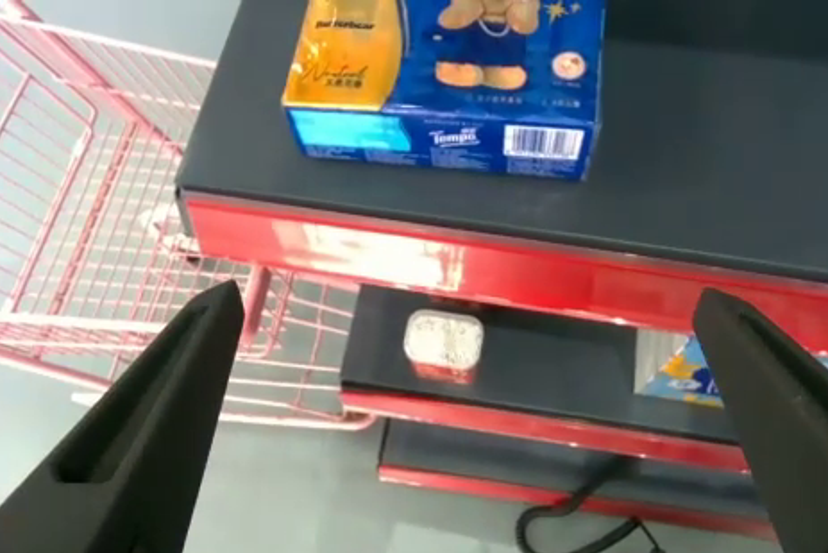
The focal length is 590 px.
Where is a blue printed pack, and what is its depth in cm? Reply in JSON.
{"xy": [439, 83], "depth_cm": 30.2}
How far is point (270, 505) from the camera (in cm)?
126.5
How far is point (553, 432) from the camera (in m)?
0.74
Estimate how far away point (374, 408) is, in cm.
77.8
